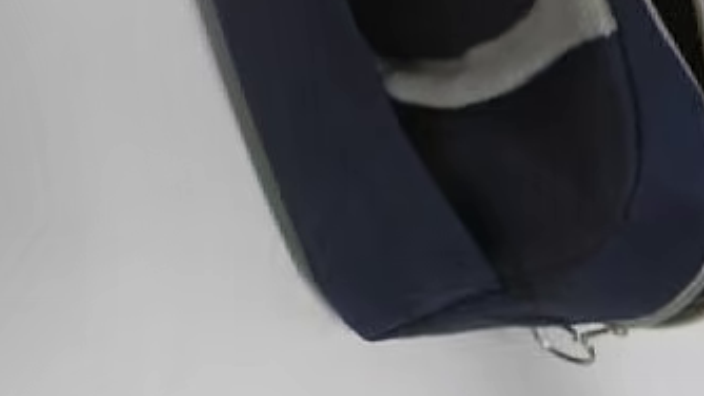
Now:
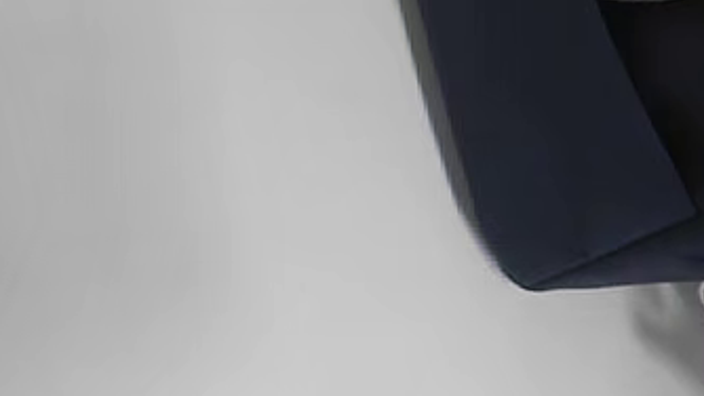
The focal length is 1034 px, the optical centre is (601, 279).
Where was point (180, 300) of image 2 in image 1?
[31, 382]
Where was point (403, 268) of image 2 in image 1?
[250, 323]
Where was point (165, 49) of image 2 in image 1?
out of view
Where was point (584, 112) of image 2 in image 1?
[393, 197]
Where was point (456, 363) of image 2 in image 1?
out of view
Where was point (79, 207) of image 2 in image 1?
out of view
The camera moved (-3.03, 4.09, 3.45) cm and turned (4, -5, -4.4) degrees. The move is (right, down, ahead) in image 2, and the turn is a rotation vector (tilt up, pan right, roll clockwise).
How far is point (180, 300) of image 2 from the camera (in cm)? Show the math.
Same point in image 1: (31, 382)
Lens distortion: too large to triangulate
Depth by eye ≈ 34.2 cm
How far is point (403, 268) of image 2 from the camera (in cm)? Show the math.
Same point in image 1: (250, 323)
Lens distortion: small
Without the rotation = (250, 323) rotated by (-4, 5, 4.4) degrees = (342, 370)
Disparity in y = 370 − 268 = 102 px
Pixels from centre = 370 − 279 = 91 px
Depth = (focal length × move down − pixels from centre × move ahead) ÷ disparity = (1034 × 4.09 − 91 × 3.45) ÷ 102 = (4229.06 − 313.95) ÷ 102 = 3915.11 ÷ 102 = 38.4 cm
